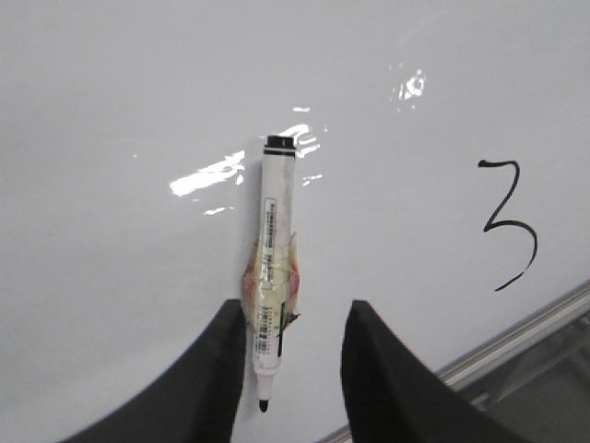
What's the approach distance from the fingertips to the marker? 97 millimetres
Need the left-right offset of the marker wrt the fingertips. Left: 9 millimetres
